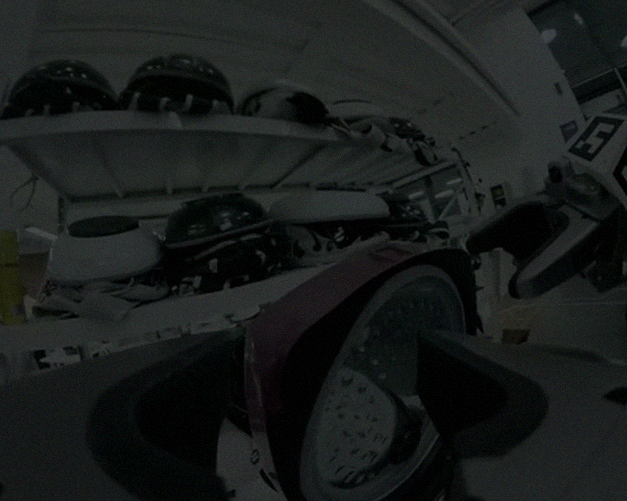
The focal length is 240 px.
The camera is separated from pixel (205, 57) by 48.0 in.
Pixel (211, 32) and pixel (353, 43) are 34.8 in apart.
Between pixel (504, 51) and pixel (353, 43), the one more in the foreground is pixel (353, 43).
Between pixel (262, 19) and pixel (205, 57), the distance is 18.7 in.
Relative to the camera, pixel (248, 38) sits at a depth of 45.4 in.
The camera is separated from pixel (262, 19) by 40.3 in.
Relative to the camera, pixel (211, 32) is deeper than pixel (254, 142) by 14.6 in.
